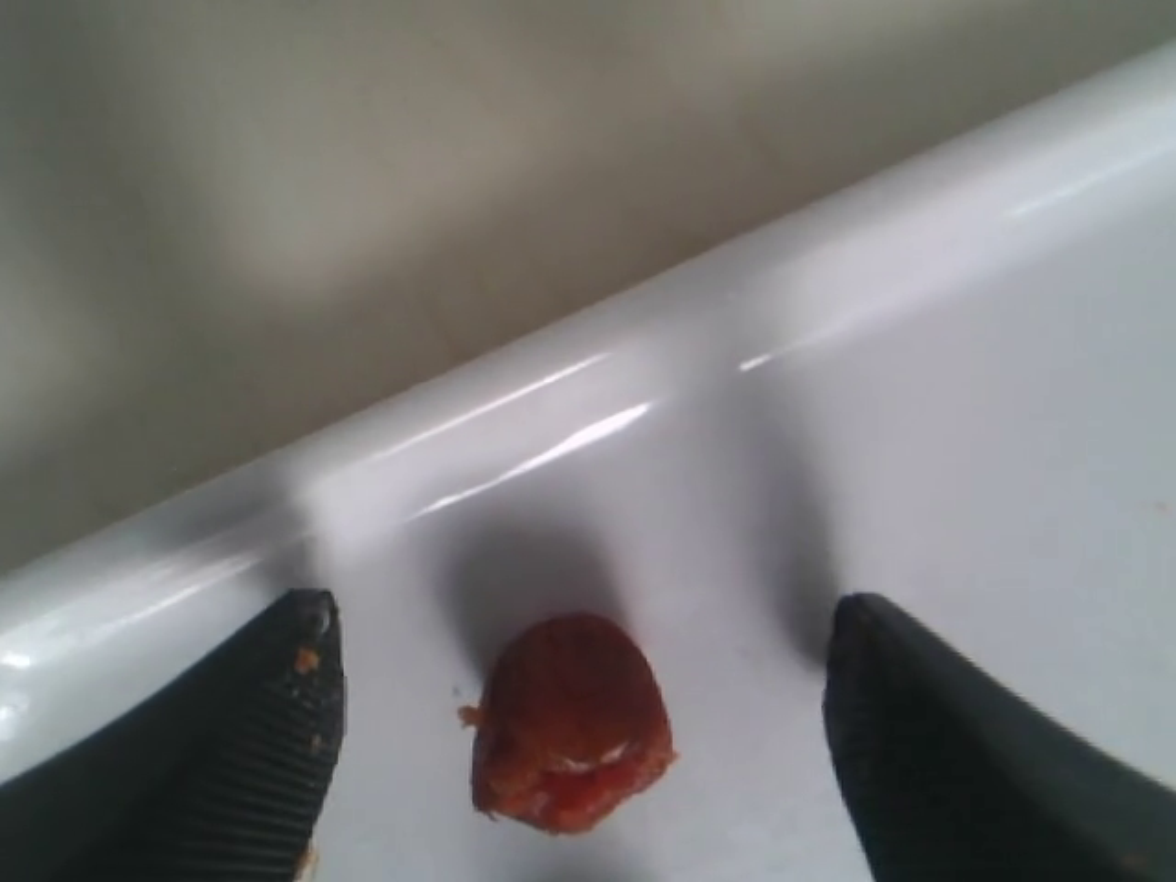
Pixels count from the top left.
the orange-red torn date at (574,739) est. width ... 27 millimeters
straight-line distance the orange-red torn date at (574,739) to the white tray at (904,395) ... 65 millimeters
